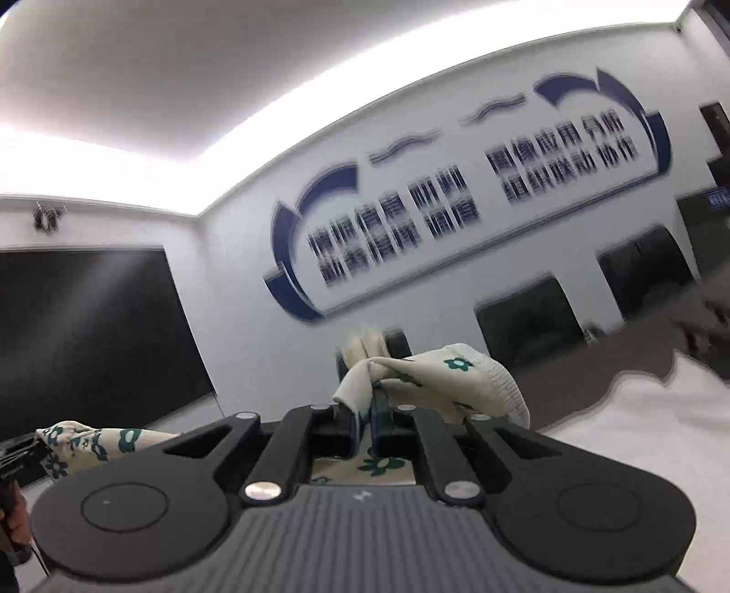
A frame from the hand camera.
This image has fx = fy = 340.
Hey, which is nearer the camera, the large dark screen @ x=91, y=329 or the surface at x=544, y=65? Between the large dark screen @ x=91, y=329 and the surface at x=544, y=65, the one closer to the camera is the large dark screen @ x=91, y=329.
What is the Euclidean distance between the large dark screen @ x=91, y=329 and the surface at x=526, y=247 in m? A string stretched from the large dark screen @ x=91, y=329 to the surface at x=526, y=247 would measure 3.19 m.
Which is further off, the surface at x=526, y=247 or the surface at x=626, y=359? Looking at the surface at x=526, y=247 and the surface at x=626, y=359, the one further back is the surface at x=526, y=247.
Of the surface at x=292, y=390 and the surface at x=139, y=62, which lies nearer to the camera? Of the surface at x=292, y=390 and the surface at x=139, y=62, nearest the camera position is the surface at x=139, y=62.
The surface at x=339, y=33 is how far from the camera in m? Relative to the camera, the surface at x=339, y=33 sits at a depth of 1.91 m.
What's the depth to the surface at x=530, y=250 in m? The z-distance from the camera to the surface at x=530, y=250 is 2.39 m.
